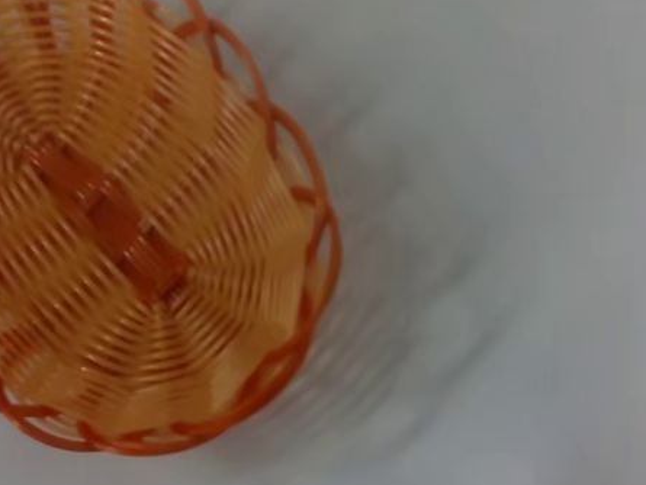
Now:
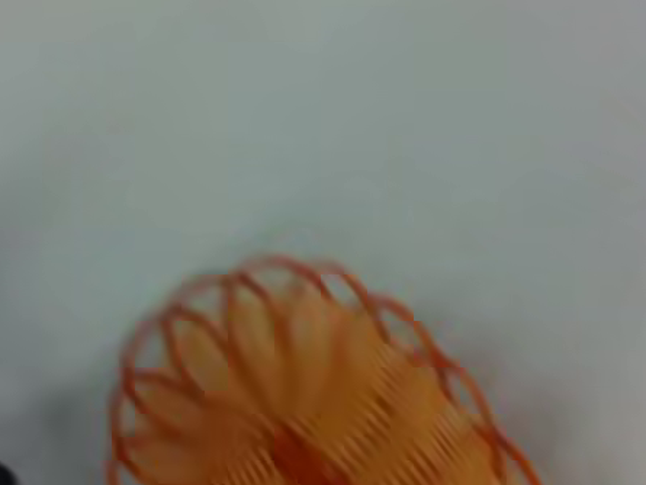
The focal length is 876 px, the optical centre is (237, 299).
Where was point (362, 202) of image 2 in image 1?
out of view
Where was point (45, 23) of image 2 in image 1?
out of view
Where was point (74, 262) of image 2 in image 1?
out of view
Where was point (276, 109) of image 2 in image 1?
out of view
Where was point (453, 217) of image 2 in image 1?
out of view
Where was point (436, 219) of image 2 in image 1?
out of view
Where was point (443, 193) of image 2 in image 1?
out of view
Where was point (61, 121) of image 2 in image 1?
out of view
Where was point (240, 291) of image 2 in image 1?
out of view
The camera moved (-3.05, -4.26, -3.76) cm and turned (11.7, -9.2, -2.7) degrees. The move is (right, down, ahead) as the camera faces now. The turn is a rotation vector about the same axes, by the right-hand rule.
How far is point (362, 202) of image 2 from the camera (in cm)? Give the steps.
Match in image 1: out of view, so can't triangulate
Depth by eye ≈ 37.5 cm
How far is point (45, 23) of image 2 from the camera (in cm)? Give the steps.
Match in image 1: out of view, so can't triangulate
Depth by eye ≈ 50.5 cm
